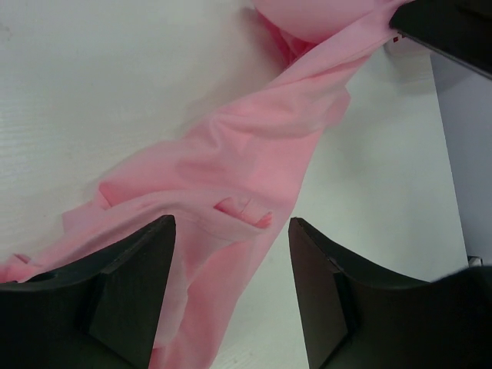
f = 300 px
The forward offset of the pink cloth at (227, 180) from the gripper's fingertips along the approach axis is seven centimetres.
